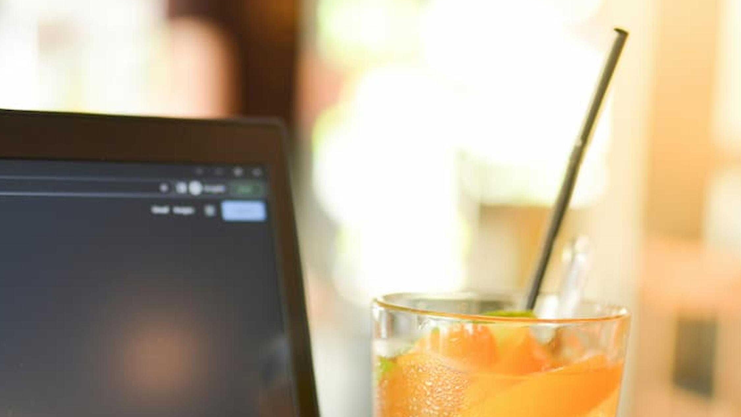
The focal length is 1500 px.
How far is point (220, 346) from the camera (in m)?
0.480
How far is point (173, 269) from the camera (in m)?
0.478
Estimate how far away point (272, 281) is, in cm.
48.5
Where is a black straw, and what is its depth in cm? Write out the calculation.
Location: (575, 167)
Edge pixels: (527, 307), (621, 28)
Span in the image = √((621 - 527)² + (307 - 28)²) = 294 px
True span ≈ 9.5 cm
Distance = focal length · true span / span in the image = 1500 · 9.5 / 294 = 48.5 cm
